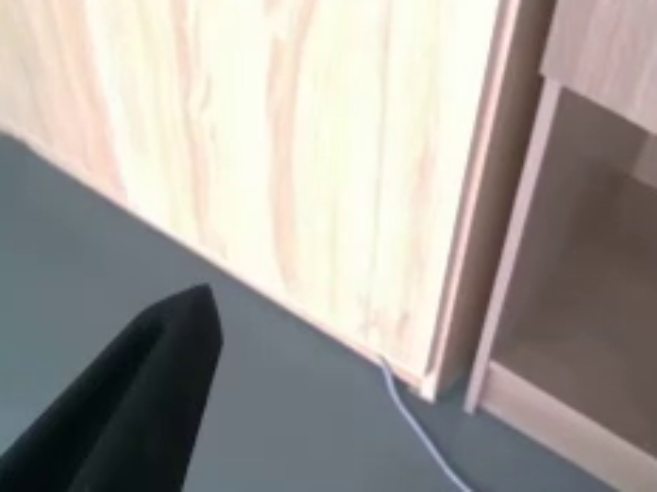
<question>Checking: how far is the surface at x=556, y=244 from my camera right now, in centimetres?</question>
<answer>About 104.5cm from the camera.</answer>
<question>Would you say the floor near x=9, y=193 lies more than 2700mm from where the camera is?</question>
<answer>Nope</answer>
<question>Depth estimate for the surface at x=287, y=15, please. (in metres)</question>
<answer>Around 0.857m.</answer>
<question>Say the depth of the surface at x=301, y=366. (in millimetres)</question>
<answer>It's 1221mm away.</answer>
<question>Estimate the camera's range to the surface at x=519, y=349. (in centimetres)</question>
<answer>Approximately 107.8cm.</answer>
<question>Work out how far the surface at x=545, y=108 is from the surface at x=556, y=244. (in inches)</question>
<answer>Looks like 12.1in.</answer>
